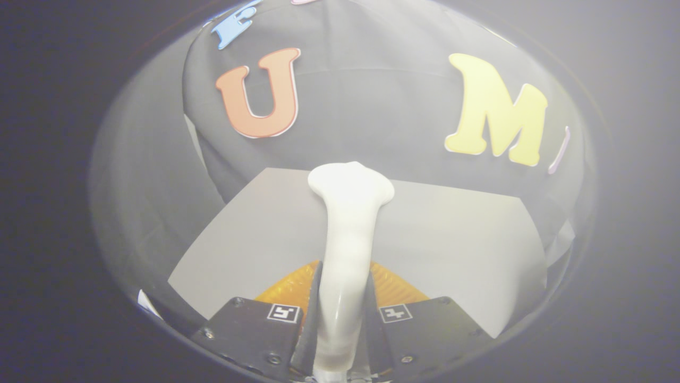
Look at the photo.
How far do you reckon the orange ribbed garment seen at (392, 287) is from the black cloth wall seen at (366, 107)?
~14.2 inches

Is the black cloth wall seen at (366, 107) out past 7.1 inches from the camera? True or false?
true

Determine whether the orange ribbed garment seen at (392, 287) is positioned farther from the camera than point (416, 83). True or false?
false

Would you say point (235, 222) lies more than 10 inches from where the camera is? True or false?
false

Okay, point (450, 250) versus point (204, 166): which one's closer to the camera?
point (450, 250)

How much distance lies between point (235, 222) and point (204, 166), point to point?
~19.2 inches

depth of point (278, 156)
~17.3 inches

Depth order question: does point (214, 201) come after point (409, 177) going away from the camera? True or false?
true

